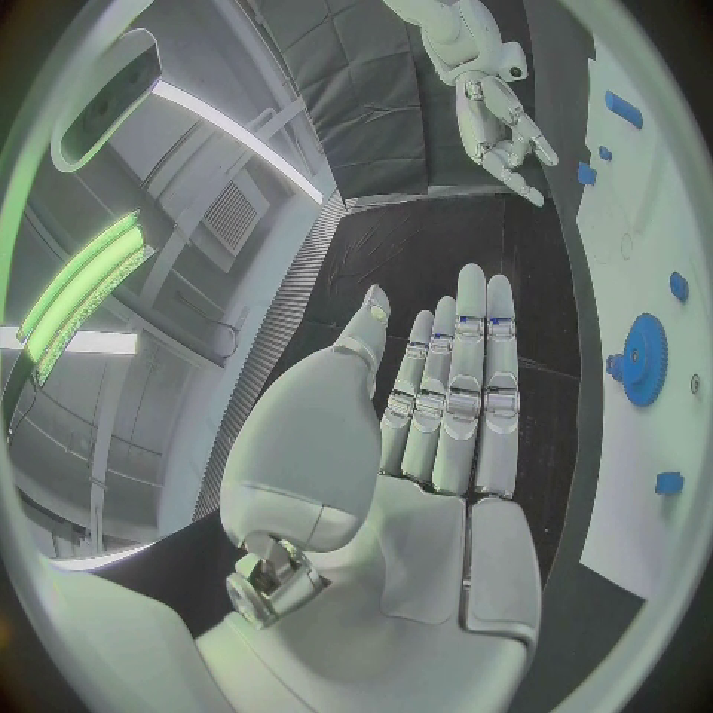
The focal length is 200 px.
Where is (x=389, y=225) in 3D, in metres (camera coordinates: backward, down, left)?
(-1.113, -0.654, -0.183)

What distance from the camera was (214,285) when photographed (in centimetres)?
174.4

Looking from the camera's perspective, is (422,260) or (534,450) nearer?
(534,450)

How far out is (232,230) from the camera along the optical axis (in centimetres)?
172.9

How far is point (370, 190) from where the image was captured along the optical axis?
1.17 metres

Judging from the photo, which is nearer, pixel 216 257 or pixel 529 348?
pixel 529 348

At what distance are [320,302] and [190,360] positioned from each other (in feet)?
4.65

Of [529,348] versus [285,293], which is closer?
[529,348]

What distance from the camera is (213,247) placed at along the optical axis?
1631 mm

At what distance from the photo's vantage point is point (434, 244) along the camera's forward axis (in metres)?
0.93

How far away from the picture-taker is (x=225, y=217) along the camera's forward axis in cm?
162.3

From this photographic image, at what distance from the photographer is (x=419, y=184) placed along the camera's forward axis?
1037mm

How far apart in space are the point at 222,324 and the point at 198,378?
1.706 ft

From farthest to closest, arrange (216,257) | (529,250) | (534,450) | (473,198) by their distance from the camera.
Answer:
(216,257), (473,198), (529,250), (534,450)

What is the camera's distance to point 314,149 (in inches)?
80.82

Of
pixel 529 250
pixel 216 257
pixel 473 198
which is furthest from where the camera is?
pixel 216 257

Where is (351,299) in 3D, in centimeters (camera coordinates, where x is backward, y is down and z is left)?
(-104.8, -25.4, 4.6)

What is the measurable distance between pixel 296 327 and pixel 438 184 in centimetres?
118.6

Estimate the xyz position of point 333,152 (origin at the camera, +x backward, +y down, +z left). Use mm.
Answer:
(-1049, -1086, 173)

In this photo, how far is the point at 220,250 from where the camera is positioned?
169.9cm

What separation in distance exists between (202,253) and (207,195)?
47.2cm

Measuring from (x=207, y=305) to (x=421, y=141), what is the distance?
2188mm

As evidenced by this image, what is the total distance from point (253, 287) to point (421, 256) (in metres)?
1.63
